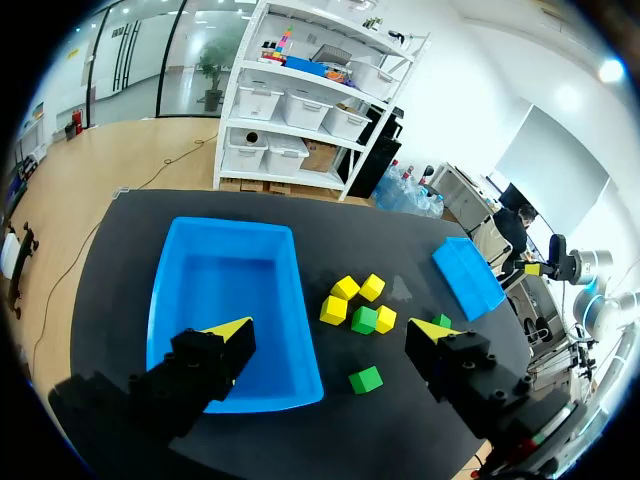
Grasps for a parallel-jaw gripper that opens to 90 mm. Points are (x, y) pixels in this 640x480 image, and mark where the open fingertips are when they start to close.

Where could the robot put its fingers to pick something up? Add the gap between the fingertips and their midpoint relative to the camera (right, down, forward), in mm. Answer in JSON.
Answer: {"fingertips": [[337, 371], [384, 384]], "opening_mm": 79, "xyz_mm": [45, 187, 249]}

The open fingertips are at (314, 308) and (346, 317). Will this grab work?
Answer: Yes

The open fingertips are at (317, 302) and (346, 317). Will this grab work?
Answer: Yes

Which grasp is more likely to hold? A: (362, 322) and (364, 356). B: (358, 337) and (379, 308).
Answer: B

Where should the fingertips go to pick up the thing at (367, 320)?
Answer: [[368, 305], [374, 339]]

